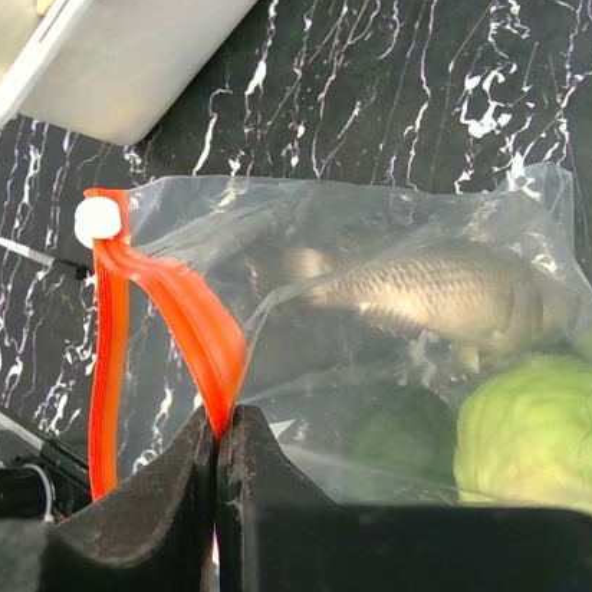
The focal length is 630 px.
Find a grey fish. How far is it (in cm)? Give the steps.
Pixel: (460, 289)
Edge pixels: (408, 337), (448, 242)
Span in pixels = sqrt((448 - 408)^2 + (337 - 242)^2) = 103 px
True span ≈ 6.5 cm
Depth = focal length * true span / span in pixels = 630 * 6.5 / 103 = 39.8 cm
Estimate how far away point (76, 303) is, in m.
0.590
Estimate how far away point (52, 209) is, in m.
0.630
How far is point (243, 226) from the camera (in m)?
0.470
